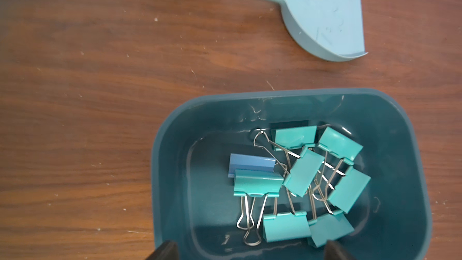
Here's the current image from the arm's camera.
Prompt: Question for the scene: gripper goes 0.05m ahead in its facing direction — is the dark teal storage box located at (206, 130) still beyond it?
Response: yes

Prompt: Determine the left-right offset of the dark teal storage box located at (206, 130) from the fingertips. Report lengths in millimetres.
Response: It's 48mm left.

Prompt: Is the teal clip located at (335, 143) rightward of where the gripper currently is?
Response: yes

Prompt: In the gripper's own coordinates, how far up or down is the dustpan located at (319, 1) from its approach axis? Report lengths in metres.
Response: Go 0.142m up.

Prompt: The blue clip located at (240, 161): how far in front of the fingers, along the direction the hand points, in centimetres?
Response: About 10.1cm along the axis.

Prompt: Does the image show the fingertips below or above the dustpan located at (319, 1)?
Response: In the image, the fingertips are below the dustpan located at (319, 1).

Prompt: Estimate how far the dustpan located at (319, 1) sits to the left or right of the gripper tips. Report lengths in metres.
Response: I'd say 0.101m right.

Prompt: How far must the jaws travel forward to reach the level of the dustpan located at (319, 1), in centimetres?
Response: Roughly 24.0cm.

